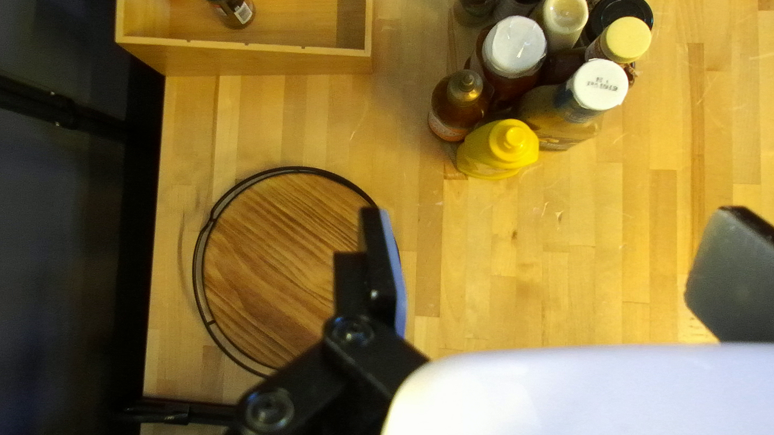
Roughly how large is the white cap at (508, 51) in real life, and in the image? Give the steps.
Real size ~ 5.8 cm
Edge pixels: (492, 69), (536, 23)
Apparent size = sqrt((536 - 492)**2 + (69 - 23)**2) = 64 px
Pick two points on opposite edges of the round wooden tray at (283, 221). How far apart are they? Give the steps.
Real size ~ 24.1 cm
Edge pixels: (230, 357), (310, 167)
Apparent size = sqrt((310 - 230)**2 + (357 - 167)**2) = 206 px
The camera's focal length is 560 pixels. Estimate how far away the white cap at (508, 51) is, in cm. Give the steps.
Distance from the camera = focal length * real size / apparent size = 560 * 5.8 / 64 = 50.8 cm
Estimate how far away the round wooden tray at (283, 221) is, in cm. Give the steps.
Distance from the camera = focal length * real size / apparent size = 560 * 24.1 / 206 = 65.5 cm
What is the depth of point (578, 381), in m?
0.075
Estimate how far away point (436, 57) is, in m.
0.670
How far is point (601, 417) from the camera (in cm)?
7.0
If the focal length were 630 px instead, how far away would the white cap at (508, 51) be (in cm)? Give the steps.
Distance from the camera = focal length * real size / apparent size = 630 * 5.8 / 64 = 57.1 cm
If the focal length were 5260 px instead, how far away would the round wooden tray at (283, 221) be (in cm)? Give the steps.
Distance from the camera = focal length * real size / apparent size = 5260 * 24.1 / 206 = 615.4 cm
